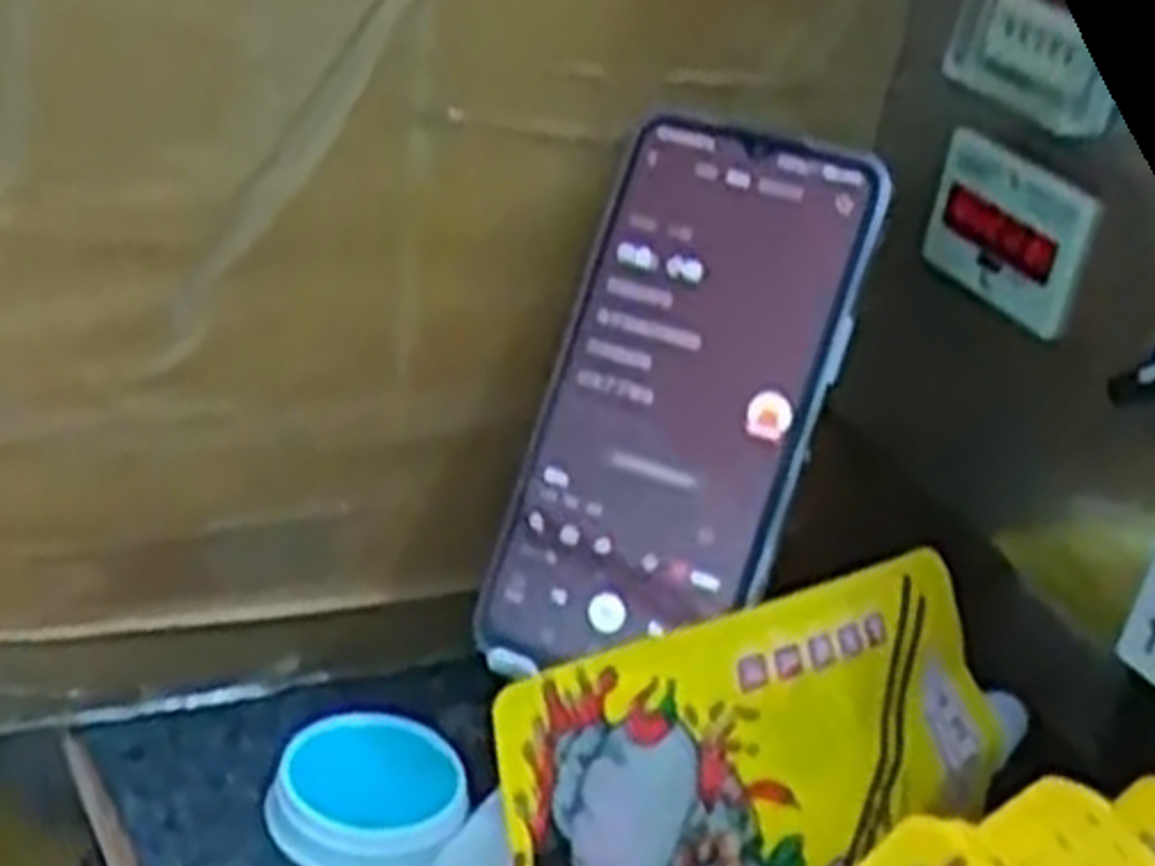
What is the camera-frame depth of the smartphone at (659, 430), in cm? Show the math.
Opposite edges: (709, 119), (525, 675)
Actual span parallel to the image plane ≈ 16.2 cm
Apparent span = √((709 − 525)² + (675 − 119)²) = 586 px
Focal length ≈ 1770 px
Depth = focal length × actual span / apparent span = 1770 × 16.2 / 586 = 48.9 cm
